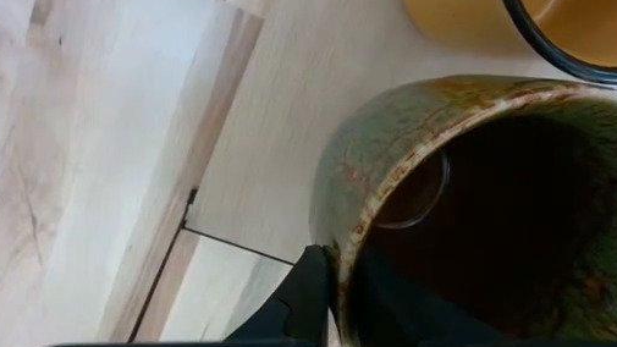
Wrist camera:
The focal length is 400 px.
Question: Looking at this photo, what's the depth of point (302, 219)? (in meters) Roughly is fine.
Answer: 0.23

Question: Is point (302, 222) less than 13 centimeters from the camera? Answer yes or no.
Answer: no

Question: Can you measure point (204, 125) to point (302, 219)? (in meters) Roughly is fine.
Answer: 0.09

